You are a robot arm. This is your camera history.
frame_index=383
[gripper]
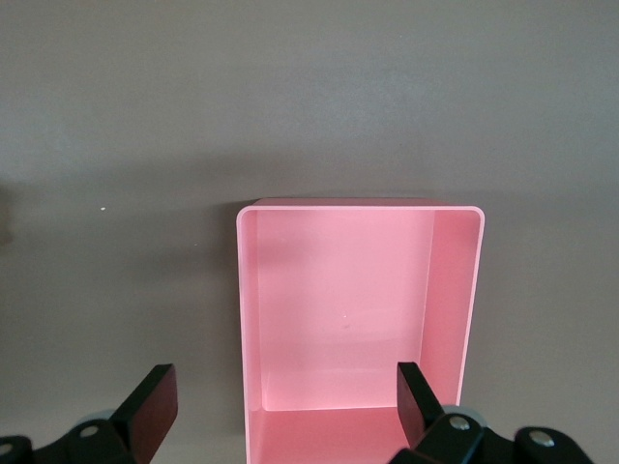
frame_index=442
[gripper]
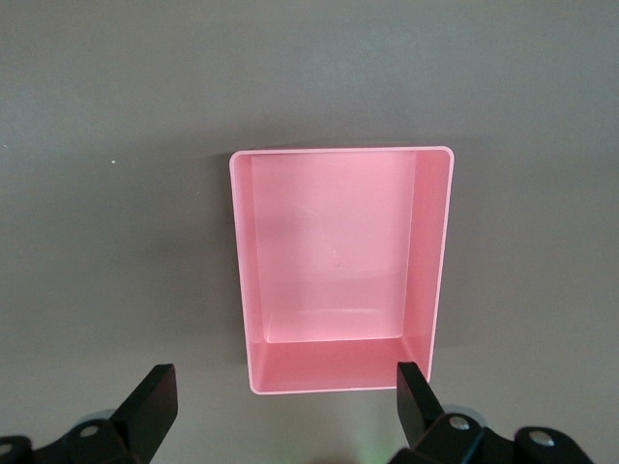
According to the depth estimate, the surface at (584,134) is 0.492 meters from the camera.
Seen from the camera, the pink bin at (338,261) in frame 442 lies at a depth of 0.544 meters.
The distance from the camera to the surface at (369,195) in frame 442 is 0.510 meters.
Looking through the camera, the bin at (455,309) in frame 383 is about 0.417 meters away.
